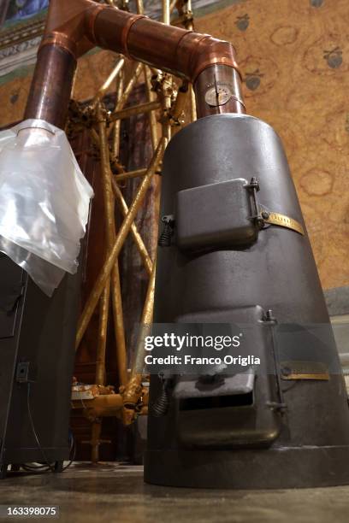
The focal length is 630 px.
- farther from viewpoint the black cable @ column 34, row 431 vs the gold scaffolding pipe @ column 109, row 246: gold scaffolding pipe
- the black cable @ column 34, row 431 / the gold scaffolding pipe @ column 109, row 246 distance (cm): 93
